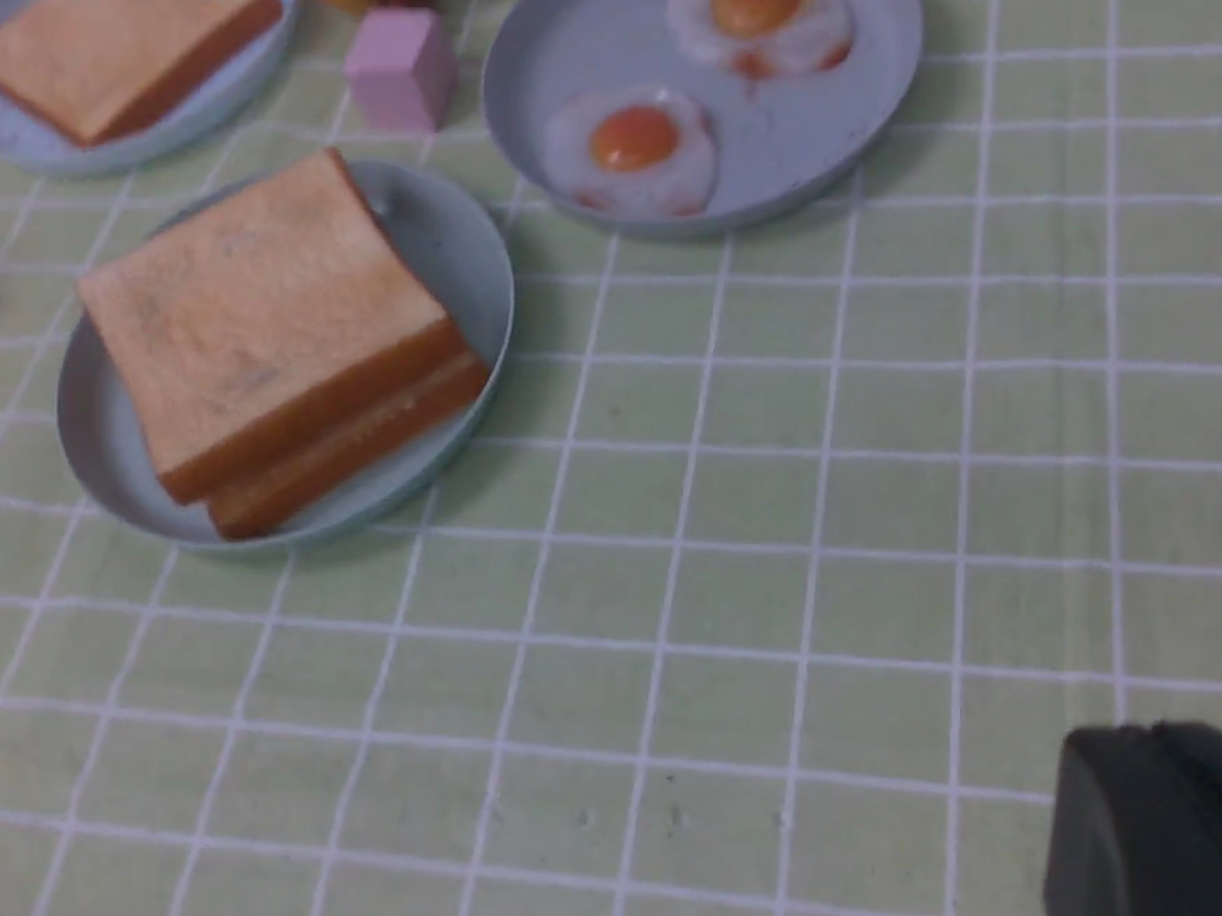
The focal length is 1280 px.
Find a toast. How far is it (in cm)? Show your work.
Location: (271, 324)
Opposite edges: (130, 397), (393, 250)
Apparent span = √((393 - 130)² + (397 - 250)²) = 301 px
Actual span ≈ 11.1 cm
Depth = focal length · actual span / apparent span = 1280 · 11.1 / 301 = 47.2 cm
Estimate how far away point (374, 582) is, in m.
0.462
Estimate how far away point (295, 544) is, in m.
0.459
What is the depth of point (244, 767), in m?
0.434
